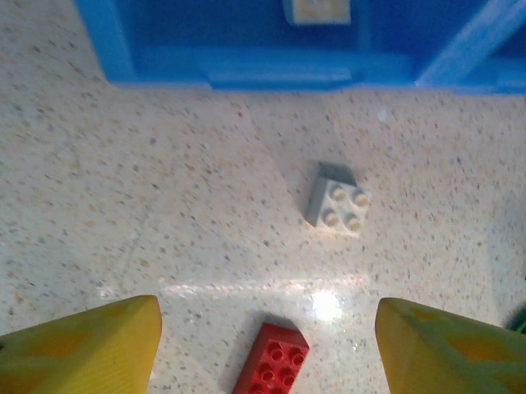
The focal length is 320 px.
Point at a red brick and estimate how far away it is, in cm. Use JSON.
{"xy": [271, 370], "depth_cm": 21.0}
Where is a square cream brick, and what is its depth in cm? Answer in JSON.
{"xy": [339, 208], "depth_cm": 20.0}
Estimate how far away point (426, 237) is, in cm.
24.3
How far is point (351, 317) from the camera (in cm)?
24.2
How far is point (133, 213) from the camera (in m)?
0.19
